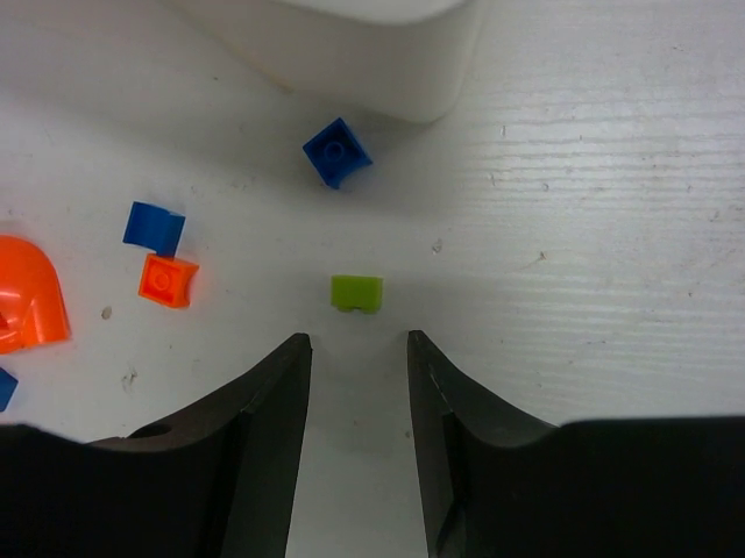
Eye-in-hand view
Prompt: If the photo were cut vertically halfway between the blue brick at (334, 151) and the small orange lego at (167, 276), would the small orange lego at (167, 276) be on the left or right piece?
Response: Left.

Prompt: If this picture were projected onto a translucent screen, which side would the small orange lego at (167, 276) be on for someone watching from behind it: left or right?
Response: Right.

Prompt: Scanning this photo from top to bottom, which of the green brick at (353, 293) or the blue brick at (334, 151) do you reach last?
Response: The green brick.

